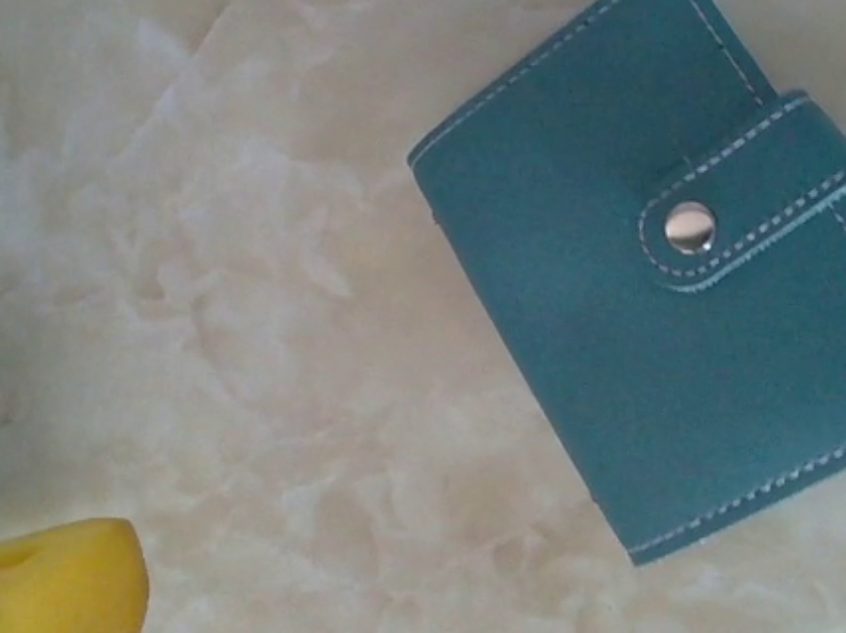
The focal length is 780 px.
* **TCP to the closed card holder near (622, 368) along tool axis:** 6.5 centimeters
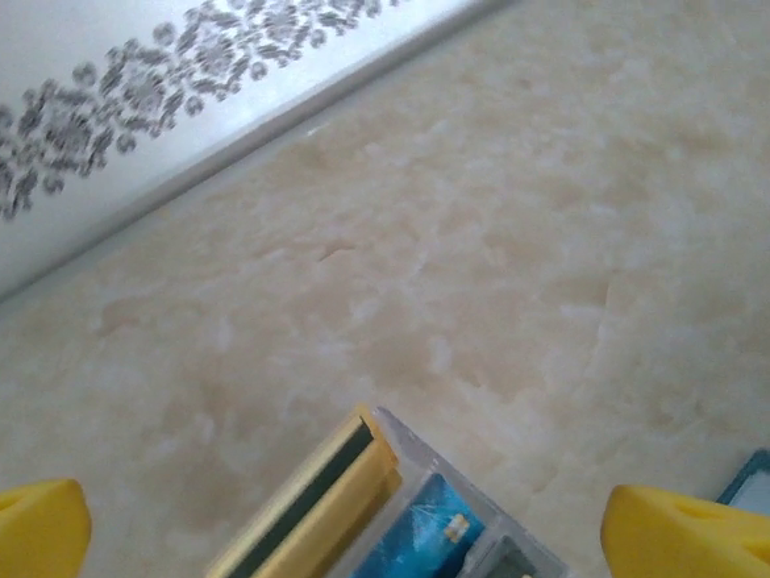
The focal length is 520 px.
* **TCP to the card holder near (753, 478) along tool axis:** 12.2 centimeters
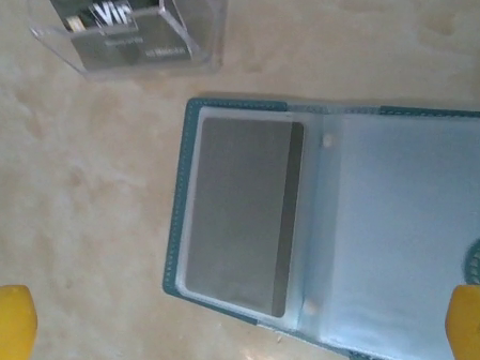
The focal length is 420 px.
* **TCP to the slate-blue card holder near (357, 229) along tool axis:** 6.7 centimeters
